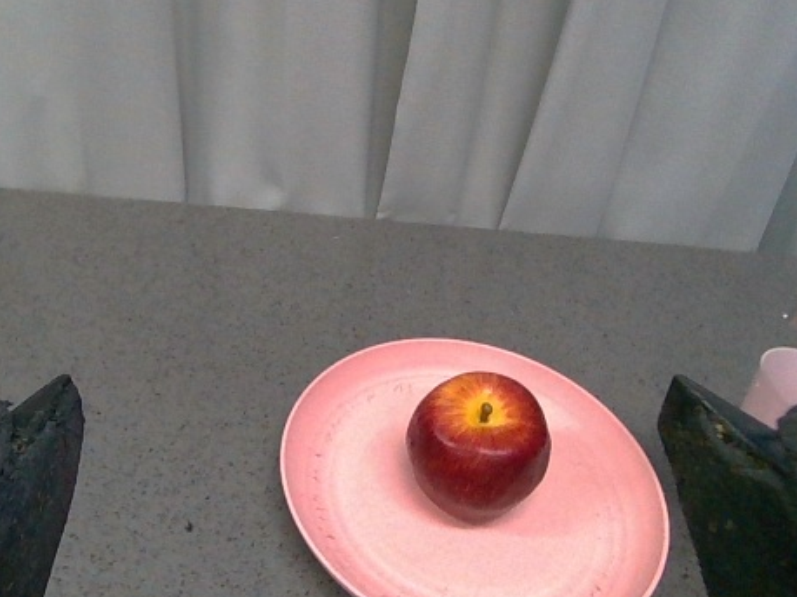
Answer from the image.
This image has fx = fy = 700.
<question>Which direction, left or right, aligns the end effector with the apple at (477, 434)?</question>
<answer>Right</answer>
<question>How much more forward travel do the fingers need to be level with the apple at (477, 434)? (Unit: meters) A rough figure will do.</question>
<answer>0.20 meters</answer>
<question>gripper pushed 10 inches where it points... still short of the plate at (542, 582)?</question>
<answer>No</answer>
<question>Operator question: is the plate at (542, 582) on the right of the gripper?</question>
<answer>Yes</answer>
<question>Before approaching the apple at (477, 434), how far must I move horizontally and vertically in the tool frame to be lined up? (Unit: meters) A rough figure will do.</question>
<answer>0.09 meters right; 0.20 meters down</answer>
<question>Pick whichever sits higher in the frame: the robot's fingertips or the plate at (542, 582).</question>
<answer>The robot's fingertips</answer>
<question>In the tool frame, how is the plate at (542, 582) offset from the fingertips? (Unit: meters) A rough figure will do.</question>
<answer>0.12 meters right; 0.27 meters down; 0.17 meters forward</answer>
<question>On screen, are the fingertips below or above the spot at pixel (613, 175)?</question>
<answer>Below</answer>
